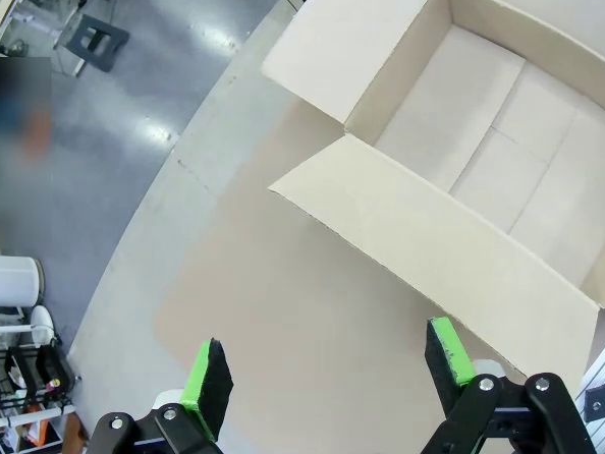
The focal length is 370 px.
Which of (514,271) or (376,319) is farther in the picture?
(376,319)

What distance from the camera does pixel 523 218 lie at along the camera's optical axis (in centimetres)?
41.0

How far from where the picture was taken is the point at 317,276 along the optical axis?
1.687ft

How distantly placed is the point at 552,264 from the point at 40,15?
16.335 ft

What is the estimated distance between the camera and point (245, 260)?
1.847 feet

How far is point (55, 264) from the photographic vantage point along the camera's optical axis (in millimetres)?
2205

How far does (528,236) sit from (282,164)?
0.364 meters

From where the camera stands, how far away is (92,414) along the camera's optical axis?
6.277ft

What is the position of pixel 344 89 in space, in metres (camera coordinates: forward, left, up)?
(0.402, -0.049, 0.159)

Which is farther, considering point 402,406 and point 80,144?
point 80,144

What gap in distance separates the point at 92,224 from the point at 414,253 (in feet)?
7.373

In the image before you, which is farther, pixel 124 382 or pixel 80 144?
pixel 80 144

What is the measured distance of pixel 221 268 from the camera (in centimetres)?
58.0

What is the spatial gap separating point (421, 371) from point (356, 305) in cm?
12.5

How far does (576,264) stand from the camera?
373 mm

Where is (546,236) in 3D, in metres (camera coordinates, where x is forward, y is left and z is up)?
(0.394, -0.308, -0.012)

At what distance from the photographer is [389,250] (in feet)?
0.988

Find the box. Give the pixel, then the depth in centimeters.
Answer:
[482, 134], 44.0 centimeters
